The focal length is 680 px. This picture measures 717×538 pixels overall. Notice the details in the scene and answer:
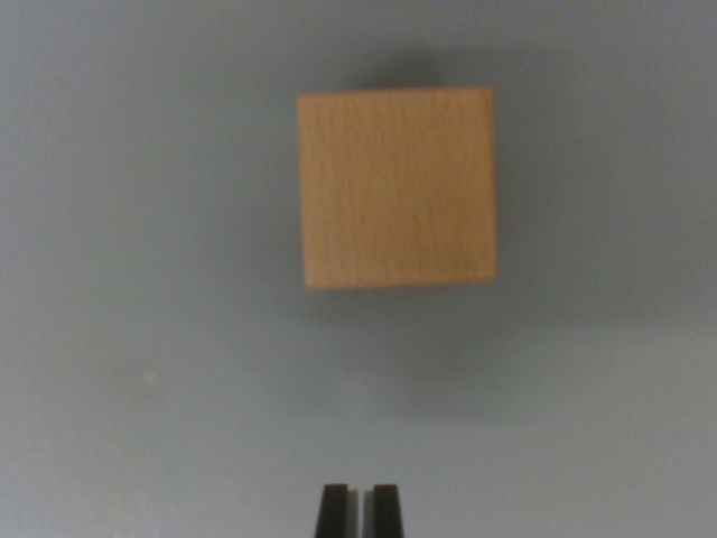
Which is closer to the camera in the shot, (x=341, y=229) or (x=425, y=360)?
(x=341, y=229)

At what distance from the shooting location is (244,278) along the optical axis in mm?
198

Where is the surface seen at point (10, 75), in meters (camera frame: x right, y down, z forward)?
(-0.098, -0.056, 0.192)

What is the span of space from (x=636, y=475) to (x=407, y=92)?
0.133 metres

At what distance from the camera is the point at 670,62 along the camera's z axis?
7.87 inches

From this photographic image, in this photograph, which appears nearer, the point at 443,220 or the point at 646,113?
the point at 443,220

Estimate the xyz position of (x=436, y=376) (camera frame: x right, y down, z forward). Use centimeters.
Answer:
(2.1, 2.9, 20.1)

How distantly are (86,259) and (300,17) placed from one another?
0.300 feet

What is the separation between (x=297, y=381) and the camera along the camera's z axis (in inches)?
7.86

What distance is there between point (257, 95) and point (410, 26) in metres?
0.048

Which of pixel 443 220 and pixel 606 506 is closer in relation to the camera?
pixel 443 220

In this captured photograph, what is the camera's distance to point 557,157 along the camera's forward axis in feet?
0.656

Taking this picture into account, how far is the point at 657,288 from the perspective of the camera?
20.3 cm

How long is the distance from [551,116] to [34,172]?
0.148m

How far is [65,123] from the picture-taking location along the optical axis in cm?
19.4

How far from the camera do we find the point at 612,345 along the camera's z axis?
203 mm

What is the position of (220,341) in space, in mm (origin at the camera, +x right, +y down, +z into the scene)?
(-41, 19, 198)

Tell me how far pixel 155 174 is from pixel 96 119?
2.2cm

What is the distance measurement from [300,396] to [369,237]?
0.066 metres

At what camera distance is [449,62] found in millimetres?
197

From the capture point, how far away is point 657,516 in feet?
0.675
